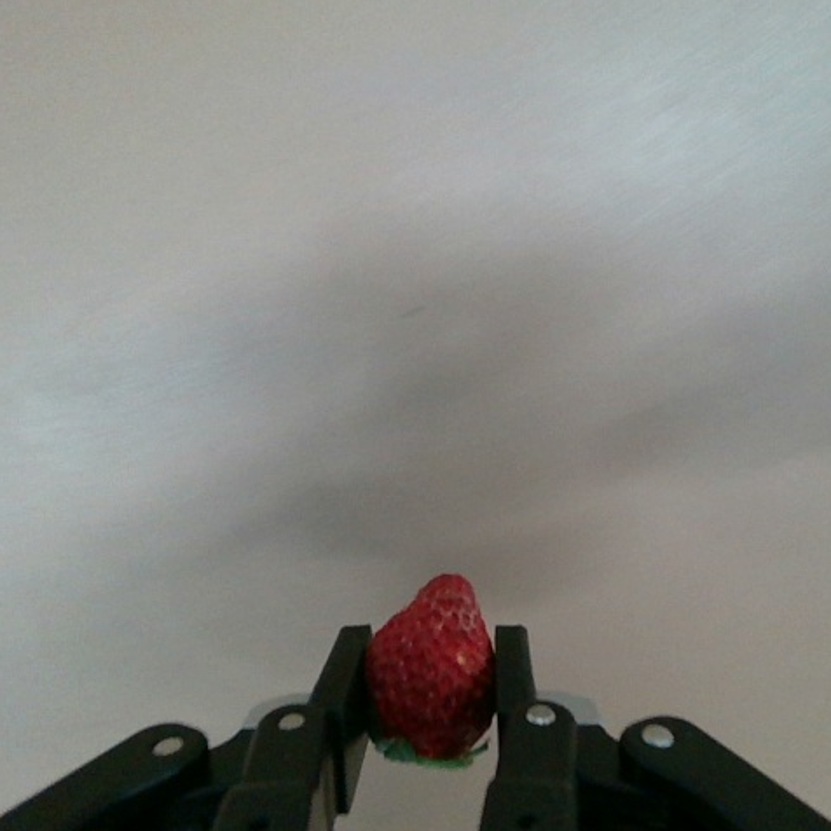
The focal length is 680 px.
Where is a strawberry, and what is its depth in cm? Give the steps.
Pixel: (428, 660)
Edge pixels: (431, 580), (431, 758)
Apparent span = 758 - 580 = 178 px
True span: about 3.7 cm
Distance from the camera = focal length * true span / apparent span = 680 * 3.7 / 178 = 14.1 cm
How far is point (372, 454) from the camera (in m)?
0.25
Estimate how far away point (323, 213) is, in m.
0.22
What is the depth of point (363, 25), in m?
0.21
